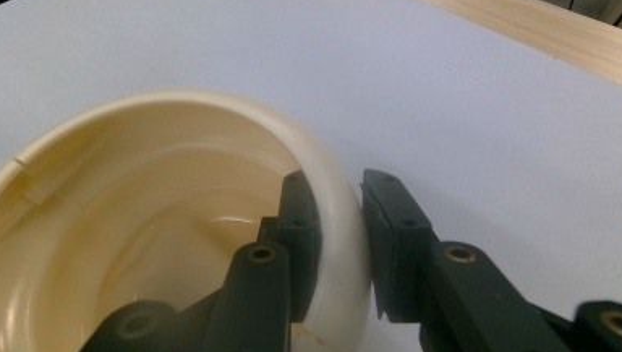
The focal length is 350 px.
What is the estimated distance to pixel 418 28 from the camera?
0.883 feet

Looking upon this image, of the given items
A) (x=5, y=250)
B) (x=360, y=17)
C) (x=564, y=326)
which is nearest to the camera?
(x=564, y=326)

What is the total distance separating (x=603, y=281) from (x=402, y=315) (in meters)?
0.15

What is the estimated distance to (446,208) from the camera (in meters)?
0.19

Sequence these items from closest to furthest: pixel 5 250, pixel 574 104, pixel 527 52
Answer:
pixel 5 250, pixel 574 104, pixel 527 52

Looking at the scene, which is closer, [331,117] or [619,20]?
[331,117]

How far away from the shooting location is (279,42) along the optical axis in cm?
26.6

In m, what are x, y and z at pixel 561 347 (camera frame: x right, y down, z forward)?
(0.034, 0.023, 0.047)

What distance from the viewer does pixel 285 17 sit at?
28.2cm

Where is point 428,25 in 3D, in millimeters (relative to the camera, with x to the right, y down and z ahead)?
(90, -116, 270)

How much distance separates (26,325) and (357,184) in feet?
0.51

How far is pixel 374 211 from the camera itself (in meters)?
0.09

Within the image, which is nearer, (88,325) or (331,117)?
(88,325)

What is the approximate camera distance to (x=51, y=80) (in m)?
0.25

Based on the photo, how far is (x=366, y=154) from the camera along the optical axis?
0.21m

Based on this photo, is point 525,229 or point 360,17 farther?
point 360,17

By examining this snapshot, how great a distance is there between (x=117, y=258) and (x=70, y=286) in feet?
0.07

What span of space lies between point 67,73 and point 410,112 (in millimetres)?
248

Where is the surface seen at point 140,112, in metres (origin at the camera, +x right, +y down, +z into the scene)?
(-0.066, -0.024, 0.135)

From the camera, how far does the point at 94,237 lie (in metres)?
0.15

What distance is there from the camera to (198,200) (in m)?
0.17

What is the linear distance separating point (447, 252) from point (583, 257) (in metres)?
0.15
